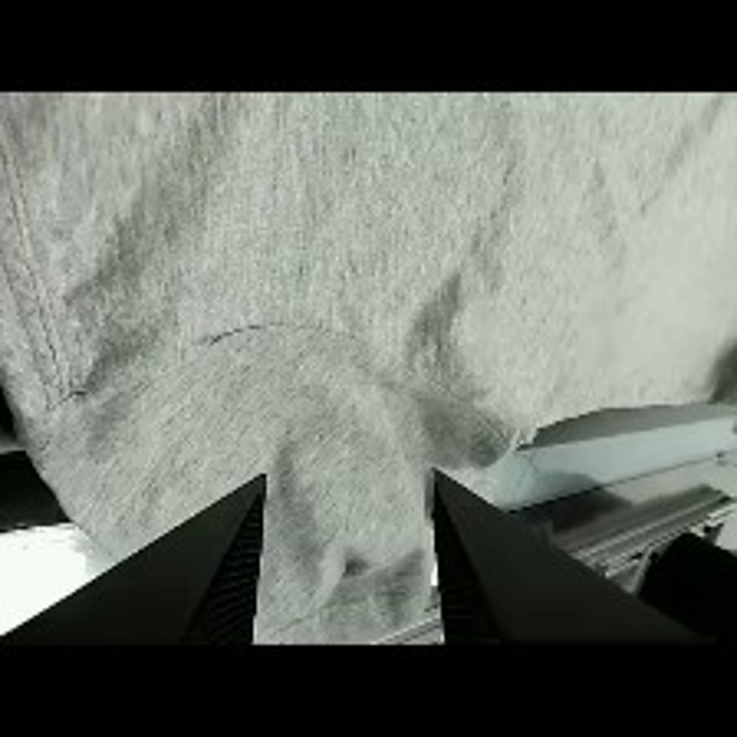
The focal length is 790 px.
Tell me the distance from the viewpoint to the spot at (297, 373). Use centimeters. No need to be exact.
Around 26 cm
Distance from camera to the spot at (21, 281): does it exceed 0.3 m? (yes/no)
No
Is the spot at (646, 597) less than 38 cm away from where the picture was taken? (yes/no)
No
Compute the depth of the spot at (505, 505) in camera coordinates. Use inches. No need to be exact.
Around 17 in
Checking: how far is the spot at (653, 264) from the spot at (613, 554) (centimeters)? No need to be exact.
Around 24 cm
